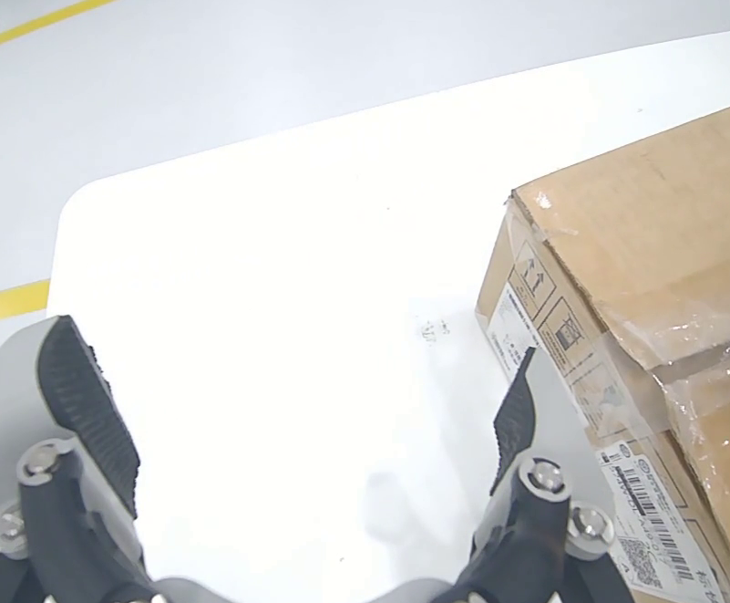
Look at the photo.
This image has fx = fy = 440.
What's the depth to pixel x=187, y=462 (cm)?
It's 36.6 centimeters away.

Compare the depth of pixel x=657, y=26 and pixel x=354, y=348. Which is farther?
Probably pixel x=657, y=26.

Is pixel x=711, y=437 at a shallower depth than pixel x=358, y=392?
Yes

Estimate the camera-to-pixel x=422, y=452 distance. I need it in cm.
35.7 centimeters, roughly.

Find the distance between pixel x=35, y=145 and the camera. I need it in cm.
About 142.8 centimeters from the camera.

